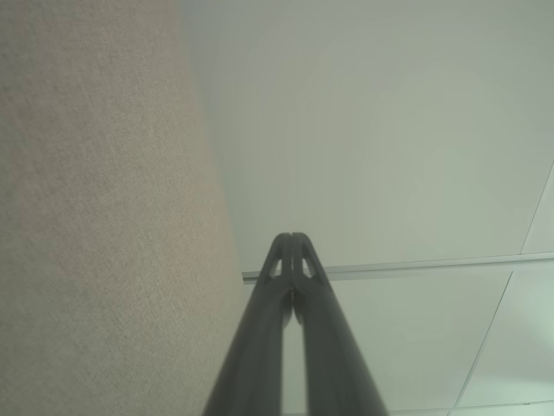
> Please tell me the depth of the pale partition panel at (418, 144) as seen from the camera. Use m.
0.735 m, roughly.
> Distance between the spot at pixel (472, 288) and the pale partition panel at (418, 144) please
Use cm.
Around 59.0 cm.
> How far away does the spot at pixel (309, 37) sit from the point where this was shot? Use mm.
It's 647 mm away.
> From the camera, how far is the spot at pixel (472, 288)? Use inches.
Roughly 36.9 in from the viewpoint.
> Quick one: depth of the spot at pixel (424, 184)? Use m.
About 0.783 m from the camera.
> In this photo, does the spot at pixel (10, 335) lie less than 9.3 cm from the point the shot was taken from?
no
